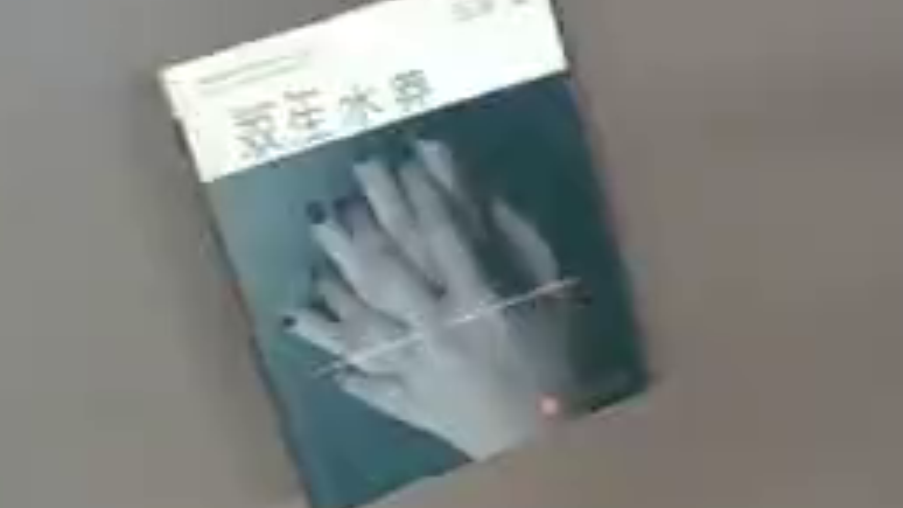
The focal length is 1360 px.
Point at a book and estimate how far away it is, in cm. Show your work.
Location: (393, 162)
Opposite edges: (348, 13), (494, 452)
Span in pixels = sqrt((494 - 348)**2 + (452 - 13)**2) = 463 px
Physical span ~ 20.8 cm
Depth = focal length * physical span / span in pixels = 1360 * 20.8 / 463 = 61.1 cm
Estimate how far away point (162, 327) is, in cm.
61.8
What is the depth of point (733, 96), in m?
0.626
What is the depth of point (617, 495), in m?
0.660
